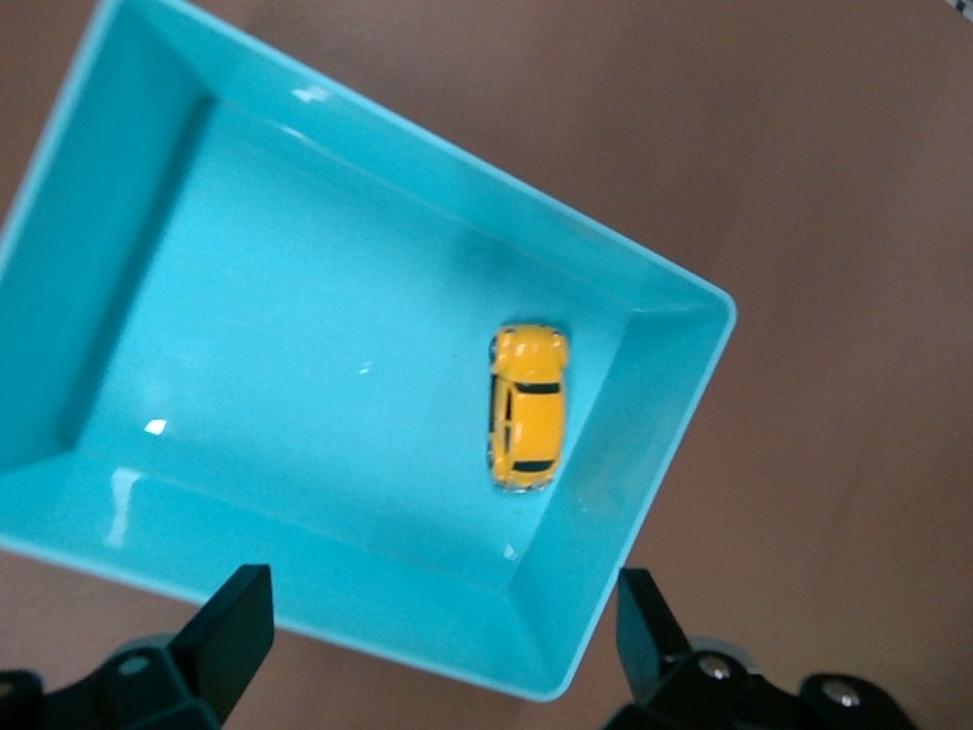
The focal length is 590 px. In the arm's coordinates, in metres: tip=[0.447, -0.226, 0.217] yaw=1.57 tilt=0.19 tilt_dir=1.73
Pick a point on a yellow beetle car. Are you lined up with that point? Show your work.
Yellow beetle car: at (528, 353)
Spot straight below the gripper: (406, 431)
Offset right in the image ≈ 0.075 m
Offset up in the image ≈ 0.050 m
Image right, in the arm's axes = (cos(yaw), sin(yaw)) = (cos(1.57), sin(1.57)) = (0.001, 1.000)
Image up, in the arm's axes = (-sin(yaw), cos(yaw)) = (-1.000, 0.001)
Move = offset right × image right + offset up × image up = 0.075 × (0.001, 1.000) + 0.050 × (-1.000, 0.001) = (-0.050, 0.075) m
Target = tip + move = (0.447, -0.226) + (-0.050, 0.075) = (0.397, -0.151) m
Length of the move = √((-0.050)² + 0.075²) = 0.090 m
Lined up (within 0.02 m)? 0.090 ≥ 0.02, so no
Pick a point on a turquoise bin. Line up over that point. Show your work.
Turquoise bin: at (262, 280)
Spot straight below the gripper: (406, 431)
Offset right in the image ≈ -0.084 m
Offset up in the image ≈ 0.096 m
Image right, in the arm's axes = (cos(yaw), sin(yaw)) = (cos(1.57), sin(1.57)) = (0.001, 1.000)
Image up, in the arm's axes = (-sin(yaw), cos(yaw)) = (-1.000, 0.001)
Move = offset right × image right + offset up × image up = -0.084 × (0.001, 1.000) + 0.096 × (-1.000, 0.001) = (-0.096, -0.084) m
Target = tip + move = (0.447, -0.226) + (-0.096, -0.084) = (0.351, -0.310) m
Length of the move = √((-0.096)² + (-0.084)²) = 0.128 m
Lined up to begin with (within 0.02 m)? 0.128 ≥ 0.02, so no
